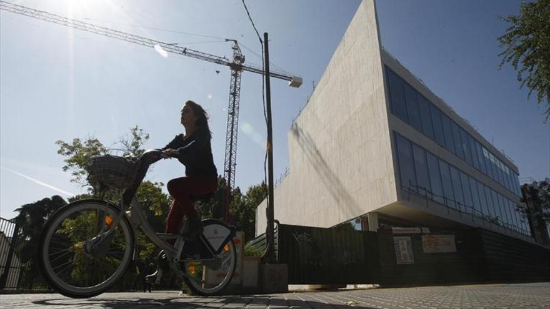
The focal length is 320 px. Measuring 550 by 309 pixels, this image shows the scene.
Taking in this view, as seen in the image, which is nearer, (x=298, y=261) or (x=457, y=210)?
(x=298, y=261)

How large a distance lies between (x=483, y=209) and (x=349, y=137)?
44.2 ft

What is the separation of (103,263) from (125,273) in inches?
41.4

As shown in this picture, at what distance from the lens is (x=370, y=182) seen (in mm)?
17484

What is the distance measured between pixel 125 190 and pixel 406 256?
52.3ft

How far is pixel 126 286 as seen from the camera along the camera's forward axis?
53.7ft

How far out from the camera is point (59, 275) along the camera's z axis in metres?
2.66

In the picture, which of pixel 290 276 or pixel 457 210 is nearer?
pixel 290 276

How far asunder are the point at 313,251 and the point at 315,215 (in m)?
11.2

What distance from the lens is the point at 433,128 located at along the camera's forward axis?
867 inches

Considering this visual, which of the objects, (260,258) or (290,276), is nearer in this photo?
(260,258)

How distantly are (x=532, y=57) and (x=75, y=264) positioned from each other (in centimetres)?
1020

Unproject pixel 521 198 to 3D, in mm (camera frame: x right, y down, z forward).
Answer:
(27855, 5013, 36094)

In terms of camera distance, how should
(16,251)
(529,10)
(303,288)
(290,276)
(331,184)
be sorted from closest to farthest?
1. (529,10)
2. (16,251)
3. (290,276)
4. (303,288)
5. (331,184)

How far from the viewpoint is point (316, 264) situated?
1335 centimetres

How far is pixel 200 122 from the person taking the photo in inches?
140

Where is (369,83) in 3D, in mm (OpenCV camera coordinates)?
(5538, -4167, 18688)

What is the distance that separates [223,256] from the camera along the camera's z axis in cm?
363

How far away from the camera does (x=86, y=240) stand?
2.83 metres

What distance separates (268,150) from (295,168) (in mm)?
21498

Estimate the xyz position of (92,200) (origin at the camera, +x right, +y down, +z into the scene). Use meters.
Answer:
(-1.66, 0.42, 2.89)

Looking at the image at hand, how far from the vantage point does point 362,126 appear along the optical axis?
18984 mm

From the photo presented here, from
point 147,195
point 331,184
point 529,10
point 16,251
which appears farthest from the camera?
point 331,184
